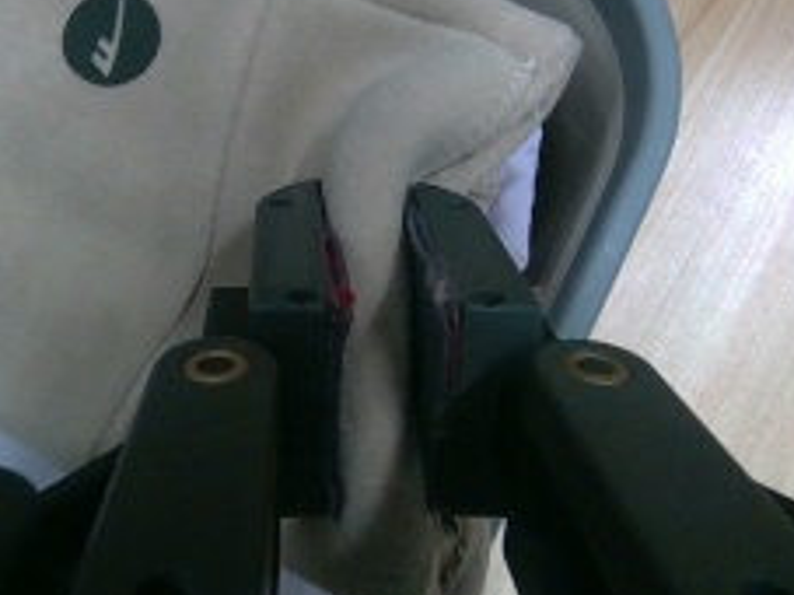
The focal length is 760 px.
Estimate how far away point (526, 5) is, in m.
0.12
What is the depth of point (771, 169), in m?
0.19
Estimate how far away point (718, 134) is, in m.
0.20
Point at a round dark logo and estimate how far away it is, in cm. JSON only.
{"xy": [113, 33], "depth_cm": 13.2}
